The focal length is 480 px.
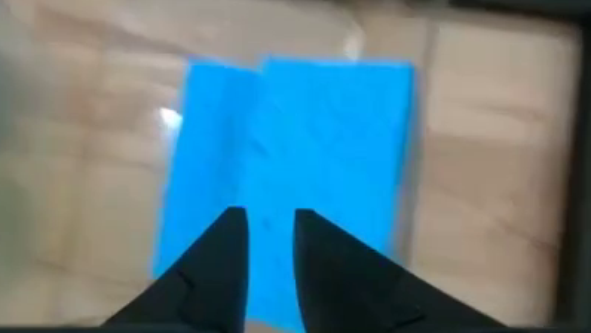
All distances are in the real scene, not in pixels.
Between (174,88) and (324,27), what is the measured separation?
9.0cm

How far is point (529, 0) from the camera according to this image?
25.6 cm

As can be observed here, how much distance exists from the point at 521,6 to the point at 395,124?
0.121 m

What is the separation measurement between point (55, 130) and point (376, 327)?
10.07 inches

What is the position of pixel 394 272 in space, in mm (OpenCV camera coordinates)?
(14, 16, 76)

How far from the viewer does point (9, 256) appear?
26.2 cm

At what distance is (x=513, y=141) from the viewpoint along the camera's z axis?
0.878 feet

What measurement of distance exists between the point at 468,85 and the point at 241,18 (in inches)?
5.00

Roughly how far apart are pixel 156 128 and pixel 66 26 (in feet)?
0.286

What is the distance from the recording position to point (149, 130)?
262 millimetres

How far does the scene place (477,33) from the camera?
0.268 meters

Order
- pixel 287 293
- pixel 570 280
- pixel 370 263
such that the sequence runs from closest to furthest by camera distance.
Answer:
pixel 370 263 → pixel 287 293 → pixel 570 280

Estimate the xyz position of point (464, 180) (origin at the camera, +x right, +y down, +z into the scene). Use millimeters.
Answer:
(86, 7, 266)

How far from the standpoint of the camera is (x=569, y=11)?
25.8 cm

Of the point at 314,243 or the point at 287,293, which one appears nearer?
the point at 314,243

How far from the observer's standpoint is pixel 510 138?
0.268 m

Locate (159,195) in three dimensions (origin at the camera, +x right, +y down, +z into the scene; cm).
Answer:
(-7.6, 1.6, 26.0)

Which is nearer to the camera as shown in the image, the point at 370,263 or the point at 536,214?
the point at 370,263

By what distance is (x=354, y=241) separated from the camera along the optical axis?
89mm

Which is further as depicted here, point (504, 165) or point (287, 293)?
point (504, 165)

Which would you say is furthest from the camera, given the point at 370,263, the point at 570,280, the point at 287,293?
the point at 570,280

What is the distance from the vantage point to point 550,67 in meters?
0.269

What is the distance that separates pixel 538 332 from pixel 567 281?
0.820ft
